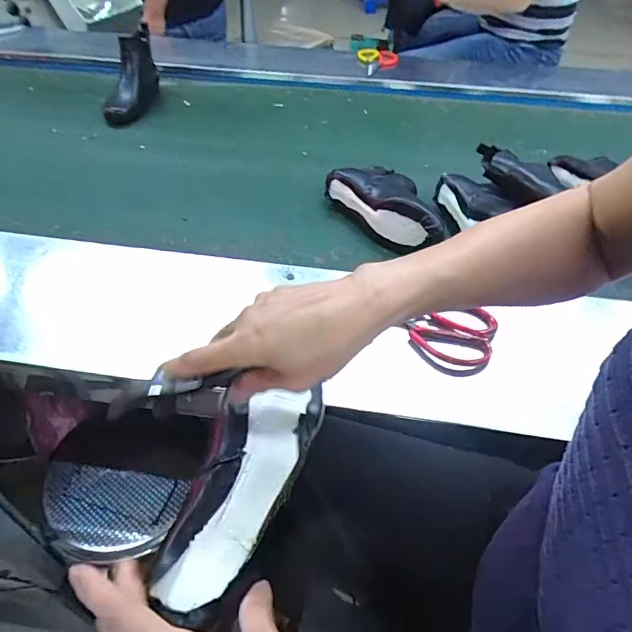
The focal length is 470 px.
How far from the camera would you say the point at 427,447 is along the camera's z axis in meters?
0.514

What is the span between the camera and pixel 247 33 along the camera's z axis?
1592 mm

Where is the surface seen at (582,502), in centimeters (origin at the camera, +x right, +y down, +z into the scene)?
(11.8, 8.3, 21.0)

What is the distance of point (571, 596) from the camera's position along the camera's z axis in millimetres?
218

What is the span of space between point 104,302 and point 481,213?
0.592m

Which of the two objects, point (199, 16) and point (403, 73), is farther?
point (199, 16)

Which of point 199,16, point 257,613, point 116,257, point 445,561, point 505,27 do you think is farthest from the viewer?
point 199,16

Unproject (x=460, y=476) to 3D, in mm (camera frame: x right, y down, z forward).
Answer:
(155, 172, 507)

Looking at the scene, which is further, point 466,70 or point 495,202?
point 466,70

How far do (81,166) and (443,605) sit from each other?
0.954 meters

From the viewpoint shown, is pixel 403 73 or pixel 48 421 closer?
pixel 48 421

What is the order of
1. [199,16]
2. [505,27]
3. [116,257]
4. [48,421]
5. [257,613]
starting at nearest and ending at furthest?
[257,613]
[116,257]
[48,421]
[505,27]
[199,16]

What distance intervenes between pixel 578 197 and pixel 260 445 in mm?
296

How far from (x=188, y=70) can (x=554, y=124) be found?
2.980 ft

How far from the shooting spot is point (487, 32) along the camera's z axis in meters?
1.296

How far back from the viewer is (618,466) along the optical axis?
0.184 metres

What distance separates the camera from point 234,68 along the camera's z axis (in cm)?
119.5

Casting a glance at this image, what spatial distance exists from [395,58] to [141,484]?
1180 millimetres

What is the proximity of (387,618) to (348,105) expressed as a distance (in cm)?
103.1

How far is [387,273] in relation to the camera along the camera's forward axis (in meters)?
0.310

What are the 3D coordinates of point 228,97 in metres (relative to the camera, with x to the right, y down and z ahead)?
(-0.209, -0.522, 1.130)

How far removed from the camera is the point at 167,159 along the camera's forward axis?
965 mm

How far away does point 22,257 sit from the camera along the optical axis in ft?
2.218
